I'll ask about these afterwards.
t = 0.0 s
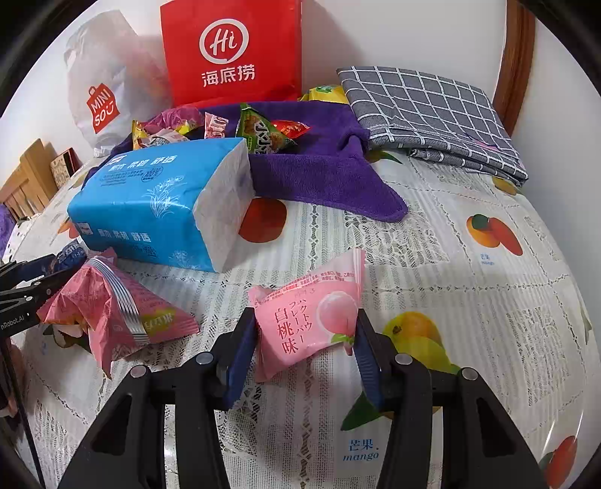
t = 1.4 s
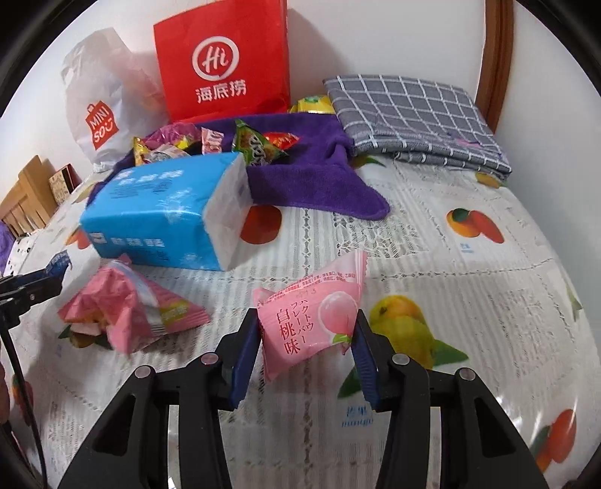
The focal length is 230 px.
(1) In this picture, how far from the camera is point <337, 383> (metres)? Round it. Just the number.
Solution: 0.11
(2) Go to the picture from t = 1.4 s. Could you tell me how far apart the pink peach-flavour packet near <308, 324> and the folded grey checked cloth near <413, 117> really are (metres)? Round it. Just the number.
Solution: 0.39
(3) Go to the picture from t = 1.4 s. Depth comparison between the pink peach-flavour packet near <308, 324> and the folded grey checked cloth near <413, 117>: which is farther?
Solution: folded grey checked cloth
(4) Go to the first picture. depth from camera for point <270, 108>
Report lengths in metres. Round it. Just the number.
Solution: 0.30
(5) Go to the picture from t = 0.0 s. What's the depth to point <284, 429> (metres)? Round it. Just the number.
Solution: 0.08
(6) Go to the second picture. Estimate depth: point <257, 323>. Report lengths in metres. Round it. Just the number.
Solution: 0.10
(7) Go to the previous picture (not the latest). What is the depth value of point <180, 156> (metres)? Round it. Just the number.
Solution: 0.13
